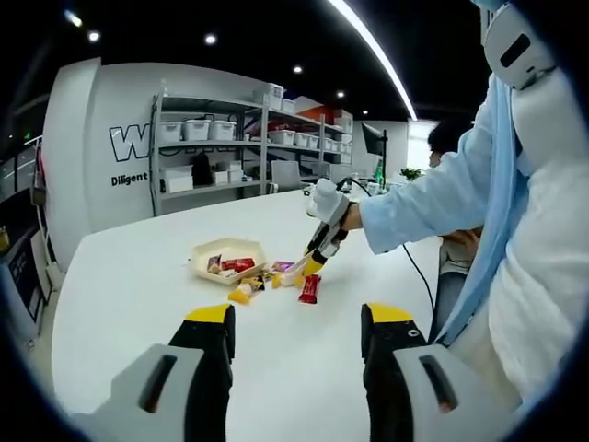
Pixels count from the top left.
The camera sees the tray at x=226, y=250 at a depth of 0.6 m.
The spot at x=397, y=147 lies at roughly 4.8 m from the camera.
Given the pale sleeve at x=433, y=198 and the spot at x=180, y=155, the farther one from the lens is the spot at x=180, y=155.
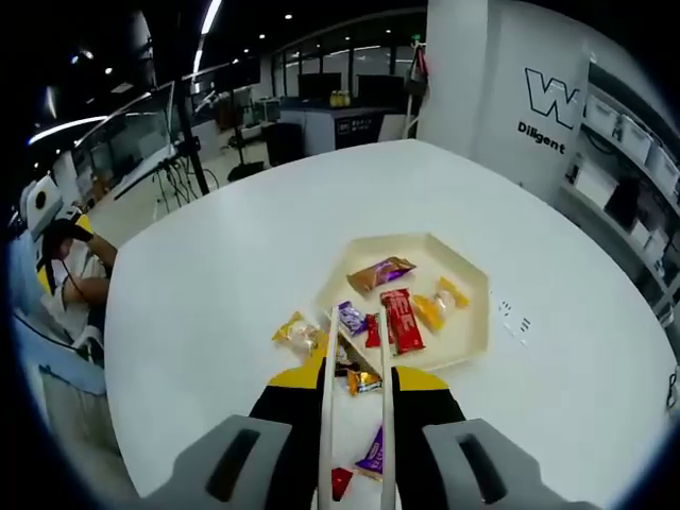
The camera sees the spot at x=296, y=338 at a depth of 0.2 m.
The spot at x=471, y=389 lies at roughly 0.2 m from the camera.
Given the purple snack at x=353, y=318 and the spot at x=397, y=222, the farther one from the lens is the spot at x=397, y=222.
